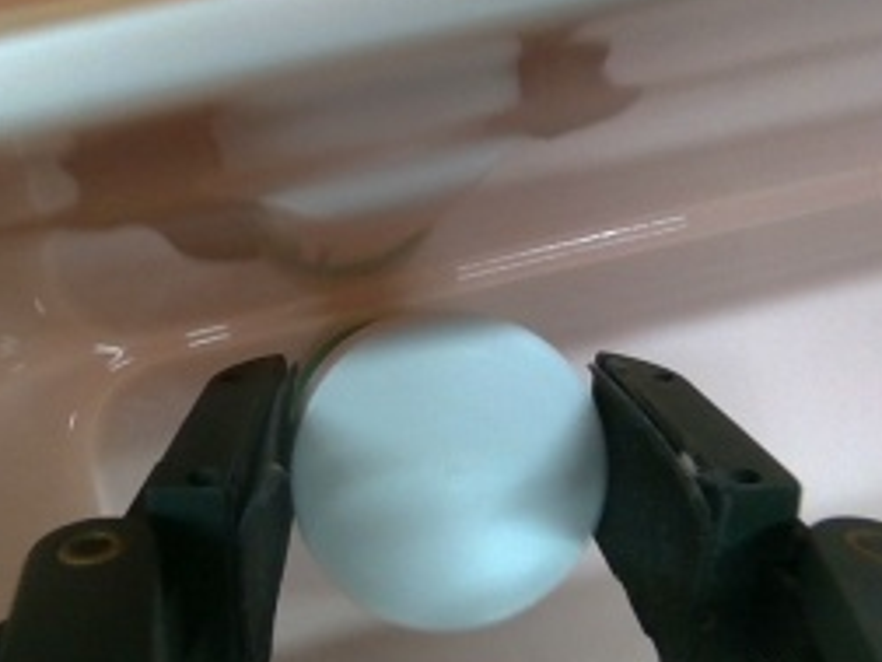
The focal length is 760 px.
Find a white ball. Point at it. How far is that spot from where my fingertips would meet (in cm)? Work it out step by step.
Where the fingertips would meet: at (432, 418), depth ≈ 11.4 cm
White ball: at (446, 471), depth ≈ 9.1 cm
Forward = object depth − fingertip depth = 9.1 − 11.4 = -2.3 cm
Right of the fingertips ≈ 0.0 cm
Down from the fingertips ≈ 0.5 cm
Distance = √(forward² + right² + down²) = √((-2.3)² + 0.0² + 0.5²) = 2.4 cm
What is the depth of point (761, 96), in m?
0.145
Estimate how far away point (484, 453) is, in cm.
9.1
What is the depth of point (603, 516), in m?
0.097
